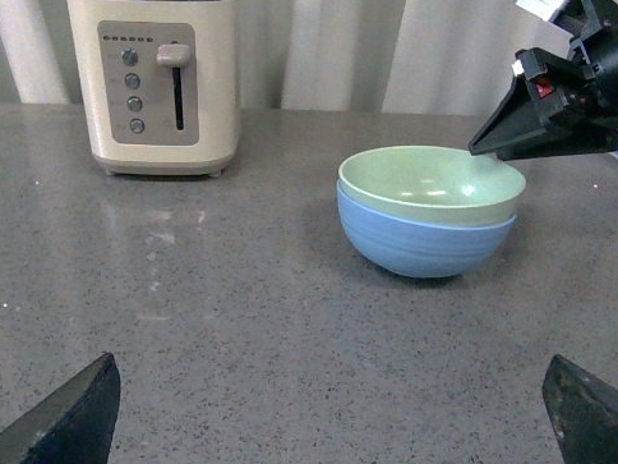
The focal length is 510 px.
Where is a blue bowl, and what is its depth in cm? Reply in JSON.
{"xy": [411, 248], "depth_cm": 33.8}
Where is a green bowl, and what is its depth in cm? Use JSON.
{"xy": [411, 182], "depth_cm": 44.0}
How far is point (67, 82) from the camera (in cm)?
73.7
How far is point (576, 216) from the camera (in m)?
0.501
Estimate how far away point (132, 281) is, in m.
0.377
